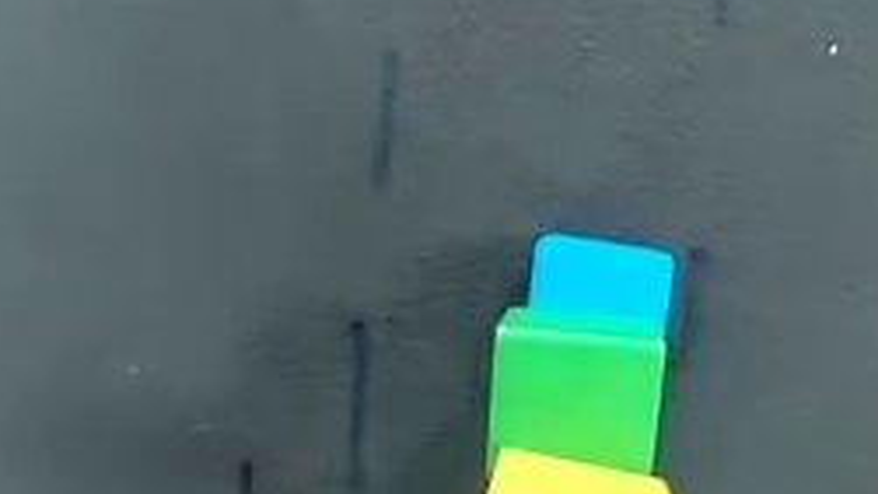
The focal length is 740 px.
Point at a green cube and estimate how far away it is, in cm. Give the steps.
Position in the image: (578, 383)
Edge pixels: (495, 388), (662, 392)
Span in the image = sqrt((662 - 495)**2 + (392 - 388)**2) = 167 px
True span ~ 3.0 cm
Distance from the camera = focal length * true span / span in the image = 740 * 3.0 / 167 = 13.3 cm
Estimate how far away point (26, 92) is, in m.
0.189
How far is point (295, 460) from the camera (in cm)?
19.5
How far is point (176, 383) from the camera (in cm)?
19.5
